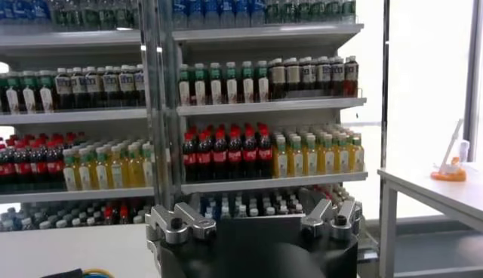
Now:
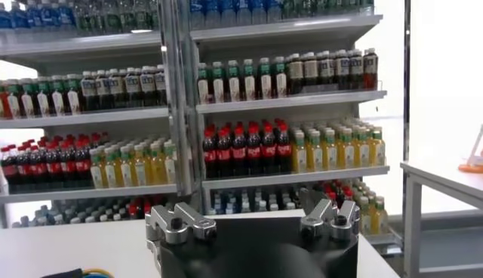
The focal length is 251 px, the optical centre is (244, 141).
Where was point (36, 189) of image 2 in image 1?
[3, 191]
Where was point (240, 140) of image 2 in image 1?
[221, 144]
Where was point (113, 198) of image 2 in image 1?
[88, 201]
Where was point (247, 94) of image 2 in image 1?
[229, 97]
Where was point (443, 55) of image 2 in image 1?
[420, 66]
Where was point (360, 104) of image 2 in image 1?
[341, 111]
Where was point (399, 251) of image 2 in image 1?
[375, 256]
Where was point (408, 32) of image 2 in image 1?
[387, 42]
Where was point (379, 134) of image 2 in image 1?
[358, 140]
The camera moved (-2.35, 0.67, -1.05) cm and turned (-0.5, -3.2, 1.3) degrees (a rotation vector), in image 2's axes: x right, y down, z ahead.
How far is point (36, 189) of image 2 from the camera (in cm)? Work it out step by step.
In image 1: (3, 191)
Lens distortion: small
With the camera's turn undone = (3, 191) rotated by (0.5, 3.2, -1.3) degrees = (30, 191)
Parallax in x = 30 - 36 = -6 px, too small to triangulate
Depth ≈ 120.2 cm
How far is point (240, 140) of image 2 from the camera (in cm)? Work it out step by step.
In image 1: (221, 144)
Lens distortion: small
With the camera's turn undone = (221, 144) rotated by (0.5, 3.2, -1.3) degrees = (235, 142)
Parallax in x = 235 - 240 = -5 px, too small to triangulate
Depth ≈ 116.8 cm
